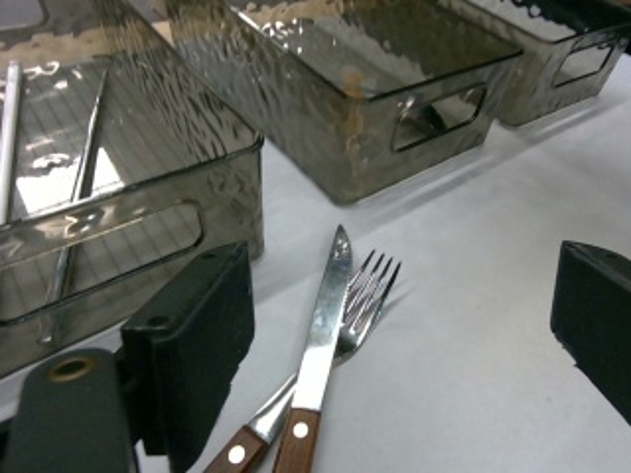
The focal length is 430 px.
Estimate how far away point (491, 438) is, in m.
0.188
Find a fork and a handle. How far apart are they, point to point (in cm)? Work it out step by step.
Fork: at (241, 454), depth: about 16.2 cm
Handle: at (302, 438), depth: about 16.8 cm
Difference in the image plane: about 2.3 cm
Depth difference = 16.8 - 16.2 = 0.6 cm
Straight-line distance = sqrt(difference in the image plane^2 + depth difference^2) = sqrt(2.3^2 + 0.6^2) = 2.4 cm
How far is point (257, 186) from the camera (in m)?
0.199
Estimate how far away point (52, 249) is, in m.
0.151
